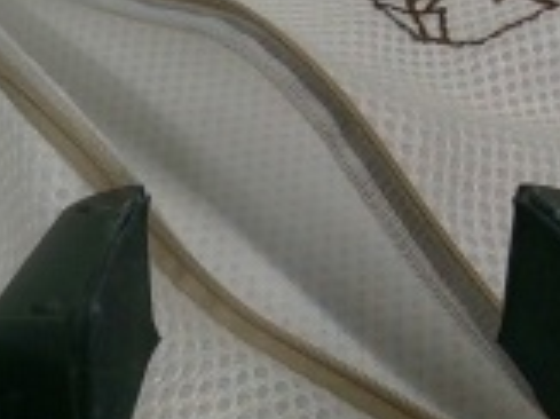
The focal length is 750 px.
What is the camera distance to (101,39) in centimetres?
17.7

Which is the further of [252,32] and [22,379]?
[252,32]

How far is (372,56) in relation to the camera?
19.1 centimetres

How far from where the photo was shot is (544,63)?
0.185 m

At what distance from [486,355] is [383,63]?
8.1 cm

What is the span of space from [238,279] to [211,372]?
0.023 metres

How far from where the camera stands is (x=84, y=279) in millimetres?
79

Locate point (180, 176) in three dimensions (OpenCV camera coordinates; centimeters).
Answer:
(-2.3, -0.8, 17.4)

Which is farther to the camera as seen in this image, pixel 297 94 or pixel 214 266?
pixel 214 266

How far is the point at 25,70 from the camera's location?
0.540 ft

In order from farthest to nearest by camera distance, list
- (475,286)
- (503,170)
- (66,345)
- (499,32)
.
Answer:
(499,32) → (503,170) → (475,286) → (66,345)

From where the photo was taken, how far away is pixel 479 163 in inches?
6.28

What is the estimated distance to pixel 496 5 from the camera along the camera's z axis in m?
0.196

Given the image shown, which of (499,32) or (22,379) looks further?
(499,32)

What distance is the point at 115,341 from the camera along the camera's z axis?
0.083 metres

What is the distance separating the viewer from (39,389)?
0.072 m

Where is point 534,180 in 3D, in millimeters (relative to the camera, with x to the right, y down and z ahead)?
(54, -6, 158)

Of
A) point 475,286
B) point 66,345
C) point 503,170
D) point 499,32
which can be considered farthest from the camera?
point 499,32

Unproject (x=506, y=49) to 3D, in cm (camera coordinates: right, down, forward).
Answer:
(5.7, -4.0, 18.9)

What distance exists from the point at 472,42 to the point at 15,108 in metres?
0.112

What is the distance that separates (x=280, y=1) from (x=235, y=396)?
0.111 m

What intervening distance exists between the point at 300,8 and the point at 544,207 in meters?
0.125
